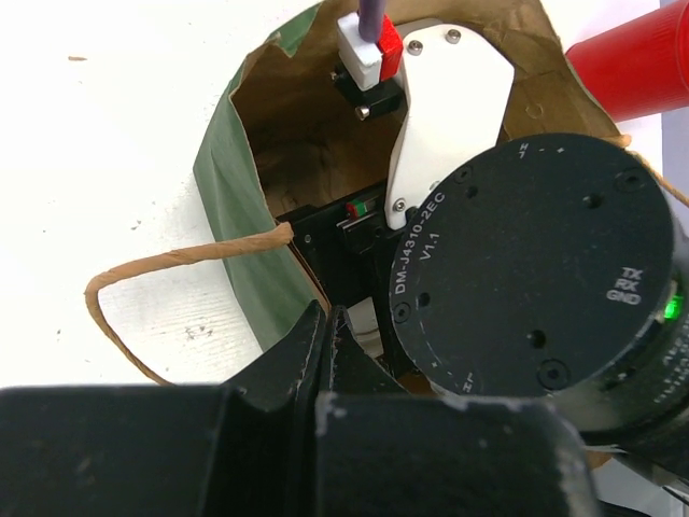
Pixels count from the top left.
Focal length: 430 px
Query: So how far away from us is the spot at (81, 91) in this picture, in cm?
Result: About 31.9 cm.
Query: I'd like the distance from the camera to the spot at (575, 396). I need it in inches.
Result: 3.6 in, roughly.
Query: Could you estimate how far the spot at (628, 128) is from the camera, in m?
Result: The spot at (628, 128) sits about 0.567 m away.
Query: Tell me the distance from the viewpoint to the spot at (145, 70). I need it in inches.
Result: Its depth is about 13.2 in.
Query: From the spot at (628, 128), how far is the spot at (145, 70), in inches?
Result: My estimate is 23.3 in.
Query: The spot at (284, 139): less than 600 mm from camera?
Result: yes
